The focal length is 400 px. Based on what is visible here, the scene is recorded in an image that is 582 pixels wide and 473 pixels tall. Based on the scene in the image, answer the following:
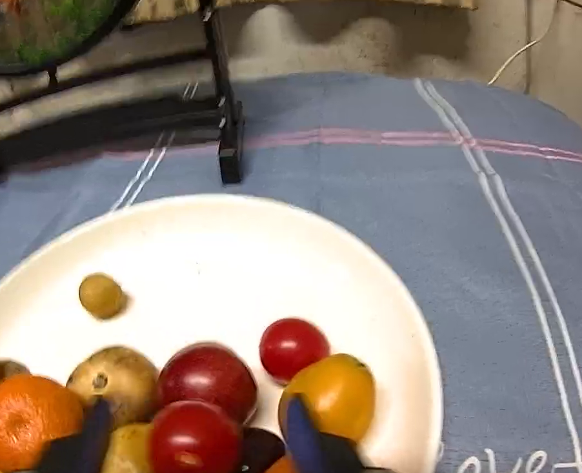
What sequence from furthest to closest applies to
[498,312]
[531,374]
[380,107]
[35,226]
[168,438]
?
[380,107] > [35,226] > [498,312] > [531,374] > [168,438]

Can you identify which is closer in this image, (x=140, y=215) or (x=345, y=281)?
(x=345, y=281)

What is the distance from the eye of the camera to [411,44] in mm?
888

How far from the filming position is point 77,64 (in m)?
0.941

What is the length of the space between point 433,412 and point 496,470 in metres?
0.051

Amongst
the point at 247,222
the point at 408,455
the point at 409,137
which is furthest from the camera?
the point at 409,137

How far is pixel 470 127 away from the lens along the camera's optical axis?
36.7 centimetres

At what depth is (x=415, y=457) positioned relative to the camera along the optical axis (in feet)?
0.405

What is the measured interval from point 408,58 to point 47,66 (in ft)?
2.777

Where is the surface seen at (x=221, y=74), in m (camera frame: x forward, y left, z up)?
(0.344, 0.057, 0.152)

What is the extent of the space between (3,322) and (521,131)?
0.491 metres

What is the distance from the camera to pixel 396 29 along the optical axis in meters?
0.871

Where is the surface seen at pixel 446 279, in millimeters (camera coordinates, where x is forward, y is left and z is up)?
(224, -93, -22)

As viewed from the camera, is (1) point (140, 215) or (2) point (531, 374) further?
(1) point (140, 215)

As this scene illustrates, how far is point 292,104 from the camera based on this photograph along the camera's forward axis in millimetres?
445

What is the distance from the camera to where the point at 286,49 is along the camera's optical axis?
0.934 metres

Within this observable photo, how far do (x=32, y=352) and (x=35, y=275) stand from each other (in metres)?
0.052

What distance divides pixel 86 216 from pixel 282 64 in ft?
2.596

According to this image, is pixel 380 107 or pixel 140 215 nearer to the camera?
pixel 140 215

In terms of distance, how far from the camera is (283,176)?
1.080 ft

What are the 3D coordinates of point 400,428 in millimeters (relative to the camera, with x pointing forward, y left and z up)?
(140, -47, -72)

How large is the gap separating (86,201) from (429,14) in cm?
90.7

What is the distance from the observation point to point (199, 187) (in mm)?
339
